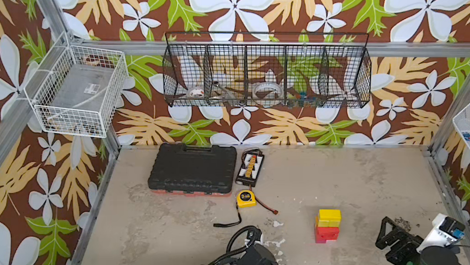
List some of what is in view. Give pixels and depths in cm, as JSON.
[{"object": "white wire basket", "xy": [76, 89], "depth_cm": 86.9}, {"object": "black wire basket", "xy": [246, 68], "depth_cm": 98.6}, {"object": "yellow tape measure", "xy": [246, 198], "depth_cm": 106.1}, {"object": "black tool case", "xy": [182, 169], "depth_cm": 110.5}]
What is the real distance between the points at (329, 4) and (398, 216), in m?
0.65
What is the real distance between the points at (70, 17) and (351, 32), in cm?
76.2
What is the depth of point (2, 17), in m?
0.72
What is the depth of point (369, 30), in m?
0.92
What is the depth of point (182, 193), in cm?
106.7
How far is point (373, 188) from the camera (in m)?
1.11
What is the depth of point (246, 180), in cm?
112.0
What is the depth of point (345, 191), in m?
1.11
